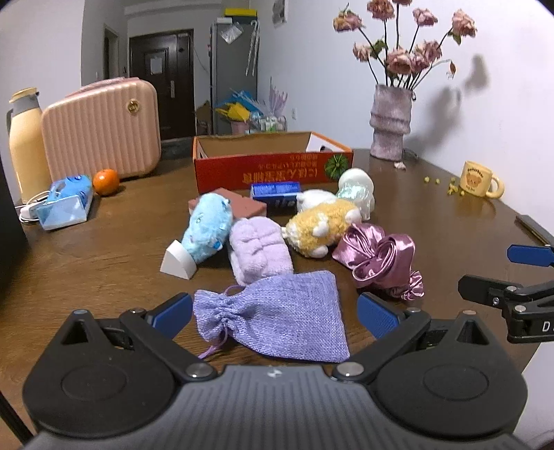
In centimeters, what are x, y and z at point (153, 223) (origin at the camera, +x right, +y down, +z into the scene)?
(-19.6, -1.3, 38.4)

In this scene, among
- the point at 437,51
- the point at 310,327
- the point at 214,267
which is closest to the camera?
the point at 310,327

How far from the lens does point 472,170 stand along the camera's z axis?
543 mm

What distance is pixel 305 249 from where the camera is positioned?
0.31 metres

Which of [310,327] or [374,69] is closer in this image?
[310,327]

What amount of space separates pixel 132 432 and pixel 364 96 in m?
1.37

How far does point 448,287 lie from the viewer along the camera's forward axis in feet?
0.89

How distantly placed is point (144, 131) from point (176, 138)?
4.51 m

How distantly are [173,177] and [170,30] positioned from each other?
4.66 m

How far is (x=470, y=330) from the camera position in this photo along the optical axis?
0.07 m

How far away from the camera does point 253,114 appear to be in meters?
2.38

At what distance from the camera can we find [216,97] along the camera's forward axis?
2742 millimetres

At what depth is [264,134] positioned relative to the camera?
667 mm

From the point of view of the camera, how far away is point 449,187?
57.7 cm

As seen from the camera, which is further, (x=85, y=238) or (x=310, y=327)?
(x=85, y=238)

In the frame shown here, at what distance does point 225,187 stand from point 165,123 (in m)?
4.63

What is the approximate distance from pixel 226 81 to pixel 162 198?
9.297ft

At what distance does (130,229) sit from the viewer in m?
0.37

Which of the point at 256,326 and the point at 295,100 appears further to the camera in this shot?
the point at 295,100

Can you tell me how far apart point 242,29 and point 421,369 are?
3.38m

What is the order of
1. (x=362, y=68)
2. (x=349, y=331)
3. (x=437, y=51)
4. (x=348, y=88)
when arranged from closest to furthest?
1. (x=349, y=331)
2. (x=437, y=51)
3. (x=362, y=68)
4. (x=348, y=88)

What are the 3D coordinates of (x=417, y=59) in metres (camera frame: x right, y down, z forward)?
(0.381, -0.464, 0.505)

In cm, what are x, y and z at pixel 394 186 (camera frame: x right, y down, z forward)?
(27.5, -10.5, 55.3)
